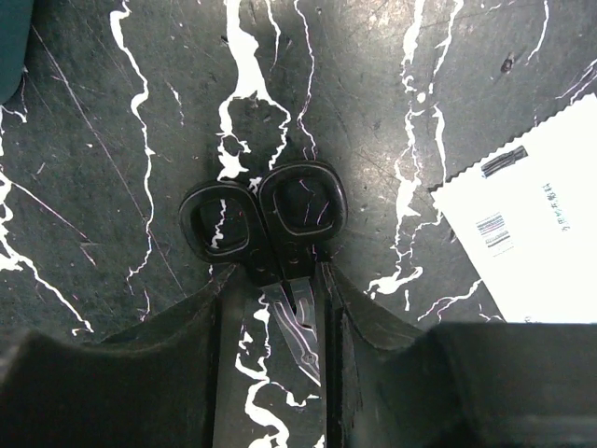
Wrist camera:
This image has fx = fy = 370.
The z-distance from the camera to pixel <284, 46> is 0.113 m.
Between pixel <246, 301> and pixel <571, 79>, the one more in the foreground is pixel <571, 79>.
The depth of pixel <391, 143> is 0.127 m.
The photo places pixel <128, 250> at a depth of 0.147 m.
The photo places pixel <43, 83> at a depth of 0.118 m.
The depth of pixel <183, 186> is 0.134 m.
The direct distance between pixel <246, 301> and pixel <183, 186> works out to 0.057 m.
